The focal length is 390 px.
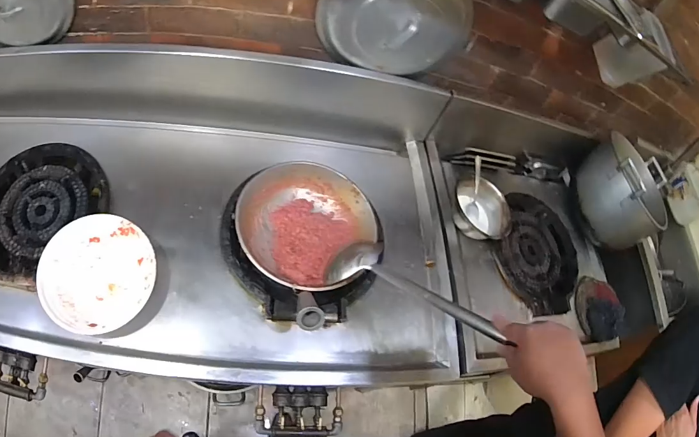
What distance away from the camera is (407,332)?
2.551 ft

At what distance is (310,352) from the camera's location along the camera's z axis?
2.303 ft

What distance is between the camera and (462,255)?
2.953 feet

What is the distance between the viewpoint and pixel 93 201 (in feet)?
2.268

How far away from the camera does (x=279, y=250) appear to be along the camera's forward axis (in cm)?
75.5

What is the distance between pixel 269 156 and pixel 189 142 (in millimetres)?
187

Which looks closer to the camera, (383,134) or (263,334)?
(263,334)

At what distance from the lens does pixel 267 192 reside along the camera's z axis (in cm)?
77.9

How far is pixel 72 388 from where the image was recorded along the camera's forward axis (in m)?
1.102

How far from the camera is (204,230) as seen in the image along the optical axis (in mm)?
751

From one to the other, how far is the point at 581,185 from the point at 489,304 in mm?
493

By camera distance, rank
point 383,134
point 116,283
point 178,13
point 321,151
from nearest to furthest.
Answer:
point 116,283 → point 178,13 → point 321,151 → point 383,134

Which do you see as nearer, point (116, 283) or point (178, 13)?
point (116, 283)

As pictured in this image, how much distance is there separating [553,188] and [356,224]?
0.745m

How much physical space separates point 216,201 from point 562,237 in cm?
96.5

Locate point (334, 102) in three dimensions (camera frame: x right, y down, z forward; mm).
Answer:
(-31, -289, 954)

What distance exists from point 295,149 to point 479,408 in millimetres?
1376

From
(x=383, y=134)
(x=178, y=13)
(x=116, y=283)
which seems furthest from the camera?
(x=383, y=134)

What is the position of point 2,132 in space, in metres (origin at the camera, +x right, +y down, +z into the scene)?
(-0.787, -0.208, 0.623)

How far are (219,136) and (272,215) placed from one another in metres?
0.240

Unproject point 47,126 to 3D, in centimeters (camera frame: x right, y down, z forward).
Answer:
(-68.3, -21.9, 68.9)

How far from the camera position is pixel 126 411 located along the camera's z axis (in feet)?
3.651

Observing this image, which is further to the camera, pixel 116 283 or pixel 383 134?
pixel 383 134
